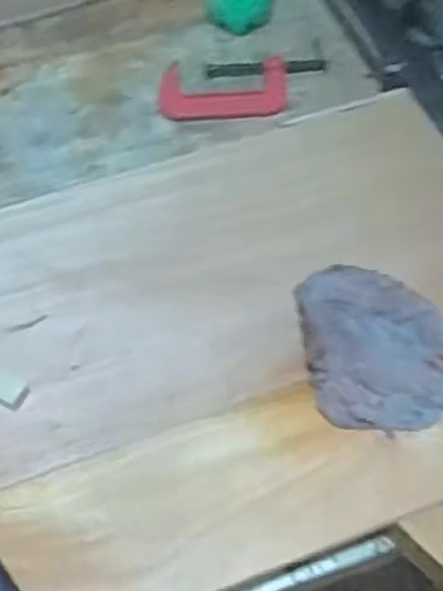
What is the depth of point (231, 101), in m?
0.95
